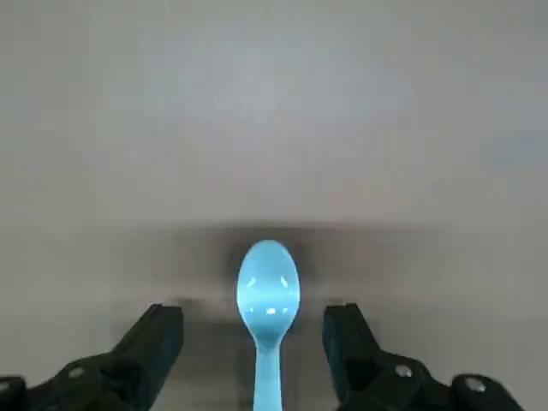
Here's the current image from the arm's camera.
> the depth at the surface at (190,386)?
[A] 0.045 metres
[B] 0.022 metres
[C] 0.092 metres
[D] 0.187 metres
D
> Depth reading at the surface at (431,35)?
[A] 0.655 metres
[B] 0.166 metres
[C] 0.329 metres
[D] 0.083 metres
B
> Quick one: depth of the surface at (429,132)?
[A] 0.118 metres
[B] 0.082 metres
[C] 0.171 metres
C
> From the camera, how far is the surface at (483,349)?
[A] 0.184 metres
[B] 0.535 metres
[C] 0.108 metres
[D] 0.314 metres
A
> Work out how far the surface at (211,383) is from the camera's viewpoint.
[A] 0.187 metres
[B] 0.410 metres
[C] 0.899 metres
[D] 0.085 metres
A
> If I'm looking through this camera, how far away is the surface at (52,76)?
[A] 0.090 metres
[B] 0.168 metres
B
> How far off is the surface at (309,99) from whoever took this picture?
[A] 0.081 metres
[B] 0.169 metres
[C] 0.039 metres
B
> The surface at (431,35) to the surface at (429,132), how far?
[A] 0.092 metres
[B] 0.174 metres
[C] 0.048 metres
C
